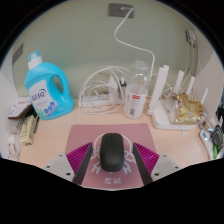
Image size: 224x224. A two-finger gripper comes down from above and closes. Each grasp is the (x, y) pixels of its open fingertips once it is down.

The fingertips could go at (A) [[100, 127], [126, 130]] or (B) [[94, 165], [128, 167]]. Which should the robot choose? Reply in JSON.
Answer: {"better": "B", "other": "misses"}

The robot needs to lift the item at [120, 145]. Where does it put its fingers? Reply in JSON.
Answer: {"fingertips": [[96, 151], [127, 152]]}

